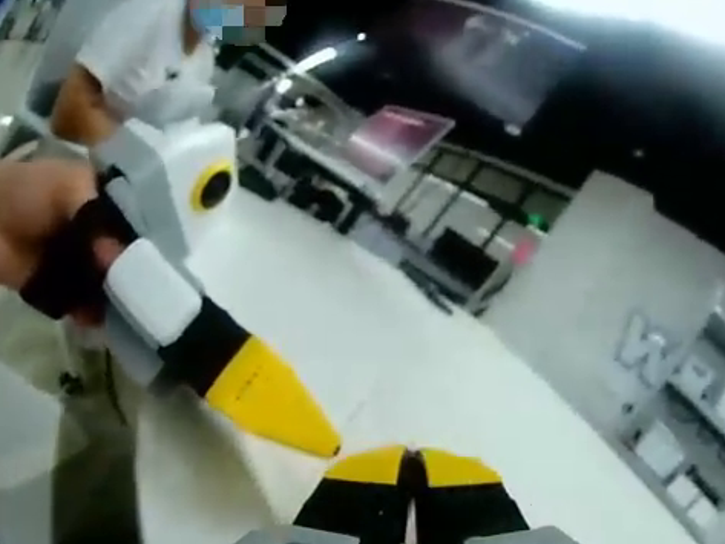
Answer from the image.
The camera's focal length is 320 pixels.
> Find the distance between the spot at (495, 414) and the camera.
38.7 cm from the camera.
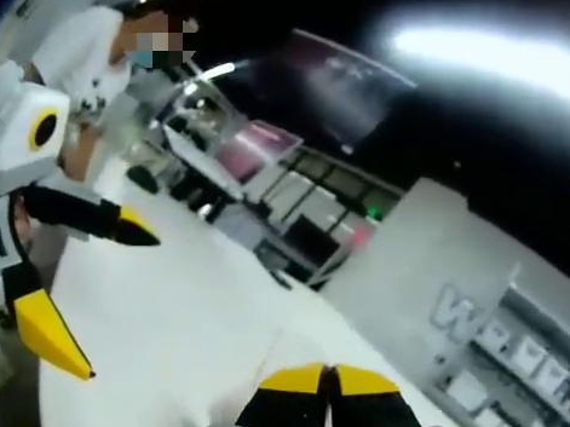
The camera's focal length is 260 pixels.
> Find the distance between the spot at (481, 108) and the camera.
166.1 cm from the camera.
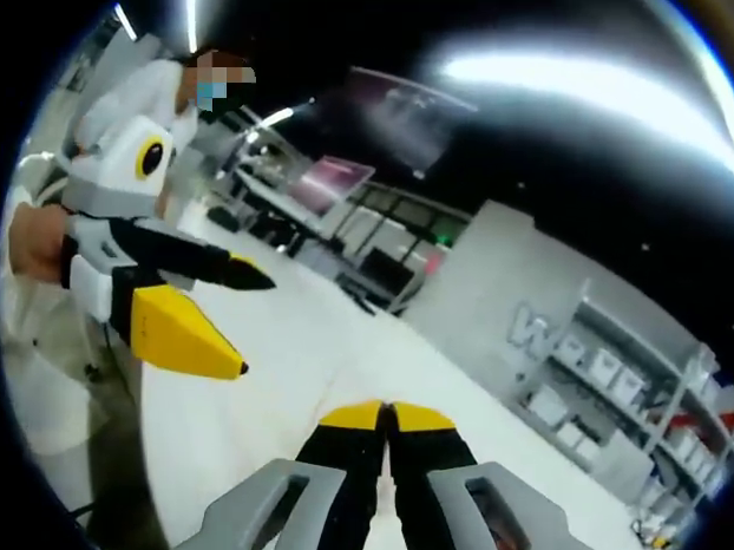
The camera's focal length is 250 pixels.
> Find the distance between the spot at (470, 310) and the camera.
274.1 cm from the camera.
